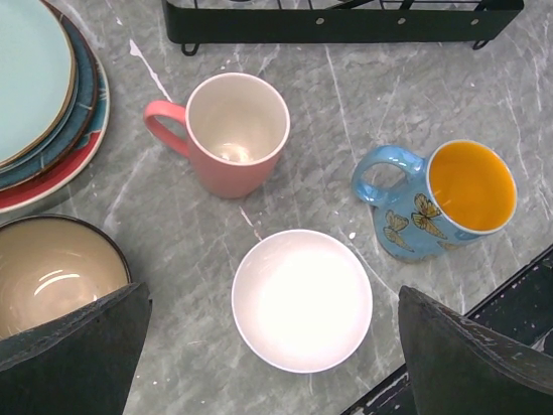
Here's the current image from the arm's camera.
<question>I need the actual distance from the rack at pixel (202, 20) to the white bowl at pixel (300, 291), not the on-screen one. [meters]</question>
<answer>0.277 meters</answer>
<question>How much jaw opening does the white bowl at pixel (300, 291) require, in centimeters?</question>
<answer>11.7 centimeters</answer>
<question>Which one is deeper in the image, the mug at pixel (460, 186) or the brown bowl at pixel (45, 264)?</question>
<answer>the mug</answer>
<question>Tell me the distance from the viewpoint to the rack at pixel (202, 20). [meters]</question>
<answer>0.418 meters</answer>
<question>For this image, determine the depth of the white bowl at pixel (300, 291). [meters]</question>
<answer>0.391 meters</answer>
